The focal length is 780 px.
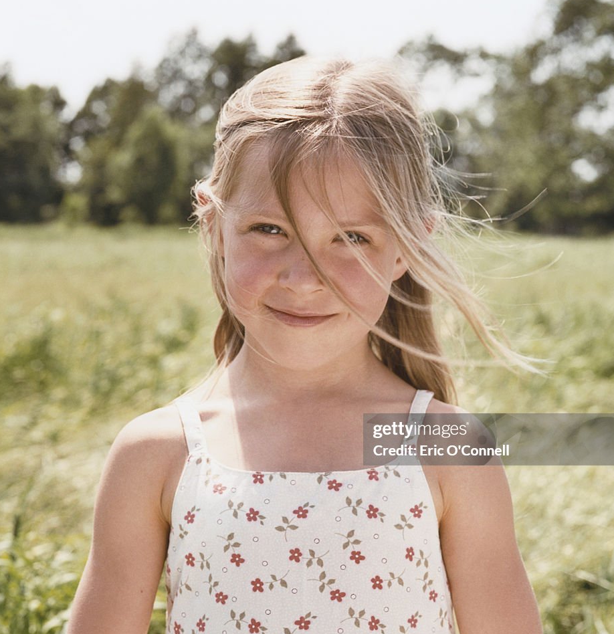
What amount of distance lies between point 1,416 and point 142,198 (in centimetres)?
1618

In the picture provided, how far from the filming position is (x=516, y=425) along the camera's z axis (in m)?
3.50

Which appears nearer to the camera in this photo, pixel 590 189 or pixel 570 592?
pixel 570 592

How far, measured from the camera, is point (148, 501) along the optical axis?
111cm

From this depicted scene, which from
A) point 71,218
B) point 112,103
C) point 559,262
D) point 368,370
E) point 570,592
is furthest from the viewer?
point 112,103

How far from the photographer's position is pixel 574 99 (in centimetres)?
3141

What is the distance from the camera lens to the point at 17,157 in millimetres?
13406

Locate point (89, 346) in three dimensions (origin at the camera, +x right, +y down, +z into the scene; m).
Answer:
(-1.31, 0.18, 4.71)

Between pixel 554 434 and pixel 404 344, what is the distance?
102 inches

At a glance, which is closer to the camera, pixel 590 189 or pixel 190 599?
pixel 190 599

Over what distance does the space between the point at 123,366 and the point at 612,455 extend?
8.48ft

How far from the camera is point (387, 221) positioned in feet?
3.58

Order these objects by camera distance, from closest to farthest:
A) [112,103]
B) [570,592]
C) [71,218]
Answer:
[570,592], [71,218], [112,103]

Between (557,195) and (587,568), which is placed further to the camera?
(557,195)

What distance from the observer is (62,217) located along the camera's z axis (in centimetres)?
1526

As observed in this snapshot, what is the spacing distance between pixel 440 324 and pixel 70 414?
2.81 meters

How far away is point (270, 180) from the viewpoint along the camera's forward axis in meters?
1.08

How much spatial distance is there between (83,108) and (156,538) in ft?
58.5

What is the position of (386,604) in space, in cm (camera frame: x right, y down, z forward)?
(11, 39, 106)

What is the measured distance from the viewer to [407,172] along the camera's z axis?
1140 millimetres

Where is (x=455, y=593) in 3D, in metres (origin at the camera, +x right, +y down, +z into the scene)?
(0.21, 0.40, 1.12)

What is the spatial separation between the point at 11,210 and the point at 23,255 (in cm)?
482

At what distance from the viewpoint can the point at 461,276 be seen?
3.94 feet
